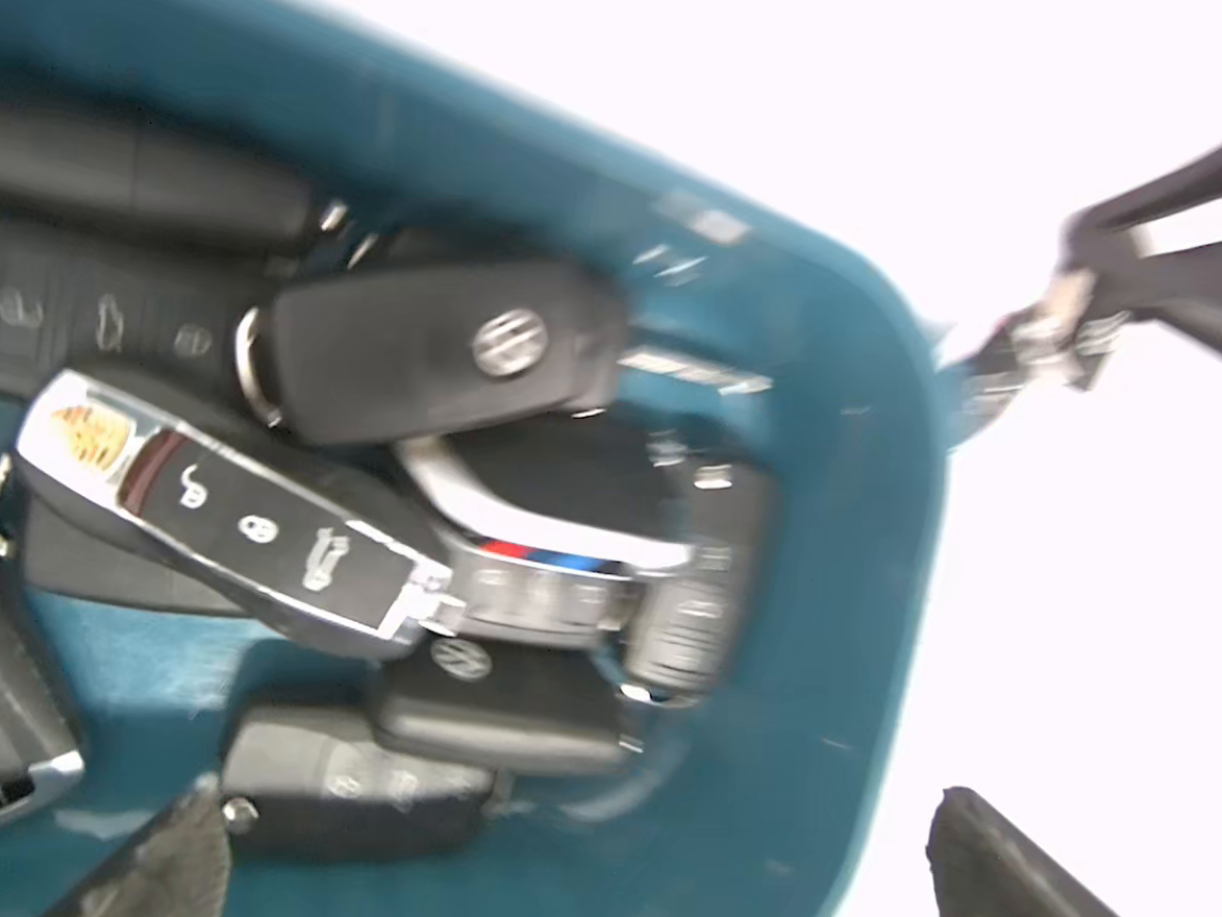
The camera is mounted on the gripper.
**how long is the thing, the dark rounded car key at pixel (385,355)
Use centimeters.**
~8.0 centimeters

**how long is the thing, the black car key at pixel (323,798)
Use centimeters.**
~6.1 centimeters

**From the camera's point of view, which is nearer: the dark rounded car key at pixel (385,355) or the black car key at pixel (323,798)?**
the dark rounded car key

